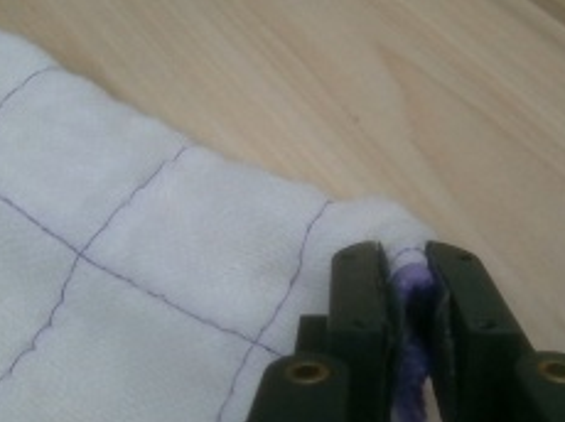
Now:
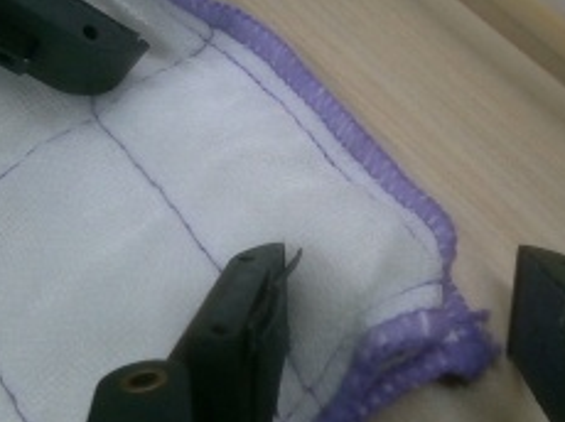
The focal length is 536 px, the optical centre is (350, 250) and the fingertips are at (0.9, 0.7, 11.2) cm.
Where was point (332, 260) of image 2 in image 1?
[366, 91]
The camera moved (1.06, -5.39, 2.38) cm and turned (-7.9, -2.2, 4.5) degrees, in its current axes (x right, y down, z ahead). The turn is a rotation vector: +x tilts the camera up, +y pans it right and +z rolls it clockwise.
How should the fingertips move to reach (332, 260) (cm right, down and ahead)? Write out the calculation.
Match in image 1: (366, 91)
Lens distortion: small
Without the rotation = (366, 91) rotated by (7.9, 2.2, -4.5) degrees = (372, 5)
Disparity in y = 5 - 260 = -255 px
Pixels from centre = 5 - 250 = -245 px
Depth = (focal length · move down - pixels from centre · move ahead) / disparity = (536 · (-5.39) - (-245) · 2.38) / (-255) = (-2889.04 - (-583.1)) / (-255) = -2305.94 / (-255) = 9.0 cm
Right of the camera = (x - centre x) · depth / focal length = (332 - 350) · 9.0 / 536 = -0.3 cm
Down from the camera = (y - centre y) · depth / focal length = (260 - 250) · 9.0 / 536 = 0.2 cm
From the fingertips = (right, down, depth) - fingertips = (-0.3, 0.2, 9.0) - (0.9, 0.7, 11.2) = (-1.2, -0.5, -2.2) cm
Between the fingers? maybe
